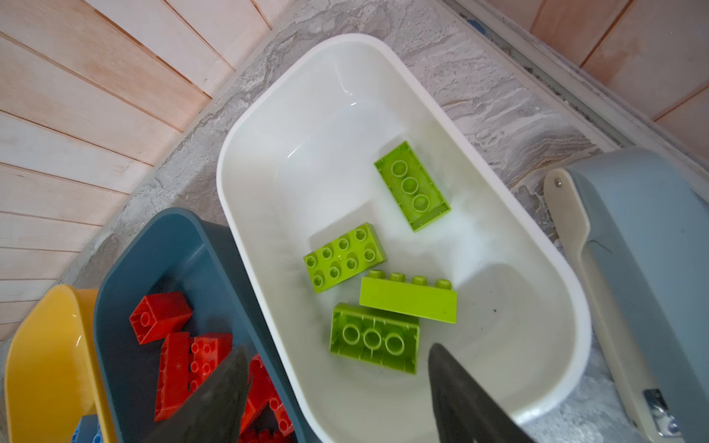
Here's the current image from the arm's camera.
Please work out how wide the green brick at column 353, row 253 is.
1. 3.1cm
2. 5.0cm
1
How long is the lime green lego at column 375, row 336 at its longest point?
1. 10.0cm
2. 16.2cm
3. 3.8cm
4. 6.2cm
4
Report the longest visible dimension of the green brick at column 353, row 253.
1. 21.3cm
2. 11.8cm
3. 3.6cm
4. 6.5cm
4
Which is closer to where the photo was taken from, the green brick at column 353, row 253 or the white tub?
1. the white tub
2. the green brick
2
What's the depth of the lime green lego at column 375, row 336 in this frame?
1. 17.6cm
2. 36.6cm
1
